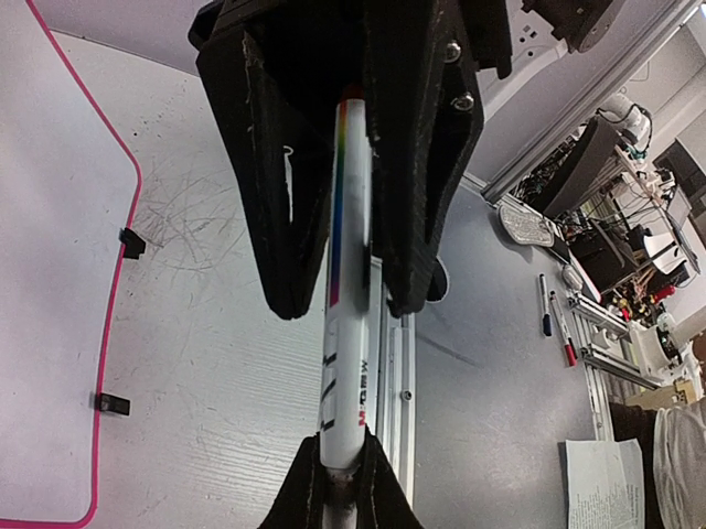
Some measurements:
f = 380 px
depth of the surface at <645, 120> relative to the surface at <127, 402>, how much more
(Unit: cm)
roughly 122.0 centimeters

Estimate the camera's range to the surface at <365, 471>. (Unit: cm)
roughly 7.4 centimeters

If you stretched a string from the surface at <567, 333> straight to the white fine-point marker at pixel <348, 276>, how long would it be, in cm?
roughly 69.5 centimeters

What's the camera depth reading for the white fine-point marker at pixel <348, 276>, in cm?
roughly 8.6 centimeters

